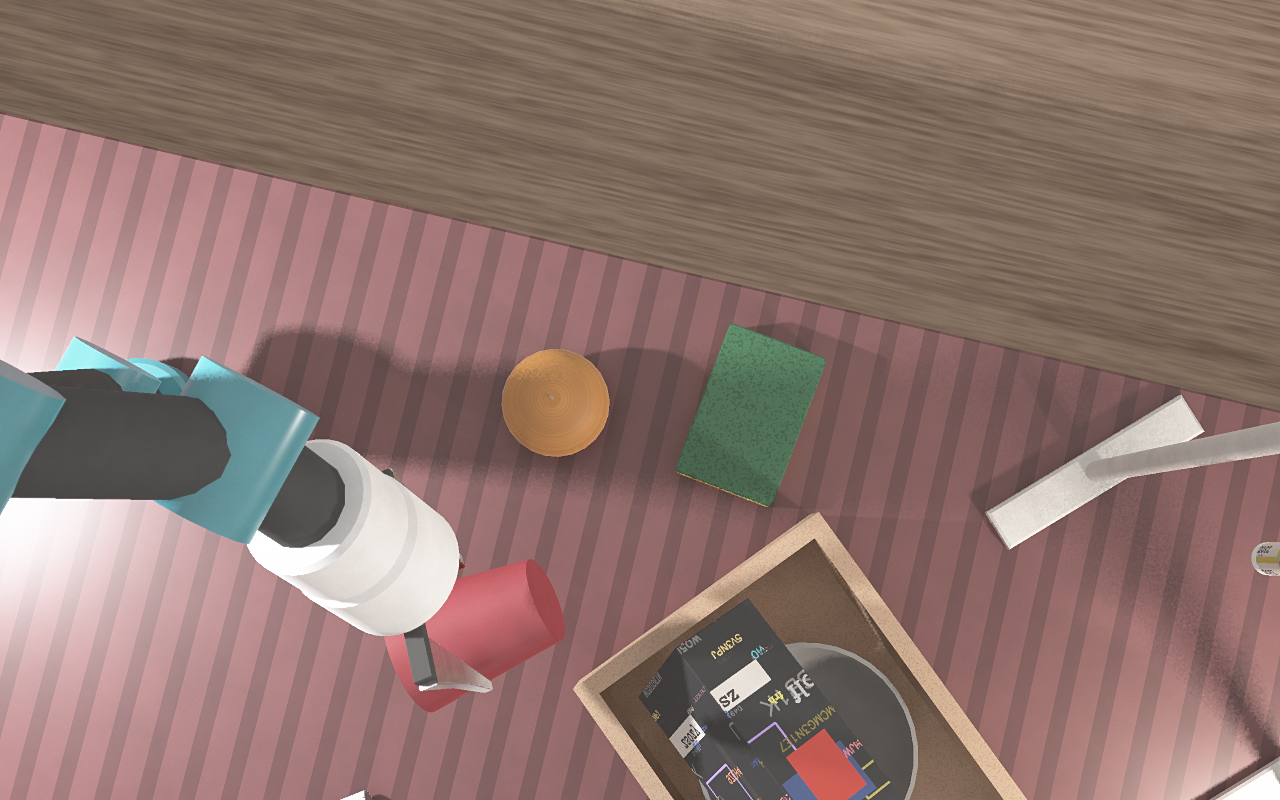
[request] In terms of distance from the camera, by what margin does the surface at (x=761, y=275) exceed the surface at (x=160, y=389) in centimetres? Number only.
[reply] 75.8
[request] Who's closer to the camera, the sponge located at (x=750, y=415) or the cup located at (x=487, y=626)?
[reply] cup
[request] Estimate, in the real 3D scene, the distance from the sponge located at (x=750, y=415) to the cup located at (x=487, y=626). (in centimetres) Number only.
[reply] 27.9
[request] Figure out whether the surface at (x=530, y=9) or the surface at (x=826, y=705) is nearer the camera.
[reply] surface at (x=826, y=705)
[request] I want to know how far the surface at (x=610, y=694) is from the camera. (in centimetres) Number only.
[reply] 118.6
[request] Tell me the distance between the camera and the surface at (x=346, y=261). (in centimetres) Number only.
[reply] 122.2
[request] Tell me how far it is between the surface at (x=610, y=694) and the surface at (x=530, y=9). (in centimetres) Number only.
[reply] 103.2
